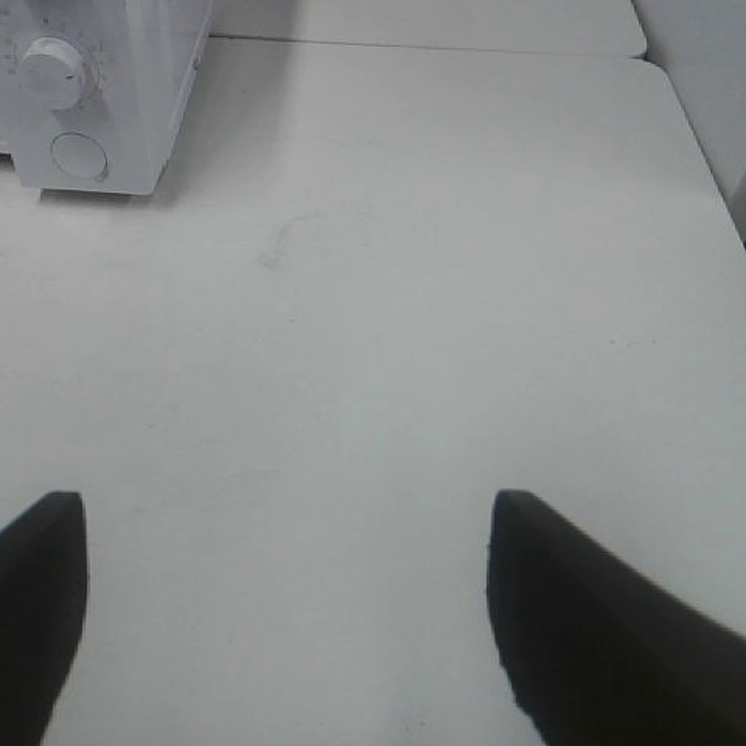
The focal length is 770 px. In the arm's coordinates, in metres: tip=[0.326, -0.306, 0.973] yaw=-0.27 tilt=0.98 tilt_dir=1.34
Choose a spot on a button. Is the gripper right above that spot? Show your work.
Button: pixel (80, 156)
Spot straight below the gripper: below the picture
Offset right in the picture ≈ -0.139 m
Offset up in the picture ≈ 0.346 m
Picture right, in the arm's axes = (cos(yaw), sin(yaw)) = (cos(-0.27), sin(-0.27)) = (0.964, -0.267)
Picture up, in the arm's axes = (-sin(yaw), cos(yaw)) = (0.267, 0.964)
Move = offset right · picture right + offset up · picture up = -0.139 · (0.964, -0.267) + 0.346 · (0.267, 0.964) = (-0.042, 0.371) m
New position = tip + move = (0.326, -0.306) + (-0.042, 0.371) = (0.284, 0.065) m
Distance to move = √((-0.042)² + 0.371²) = 0.373 m
Lined up (within 0.02 m)? 0.373 ≥ 0.02, so no
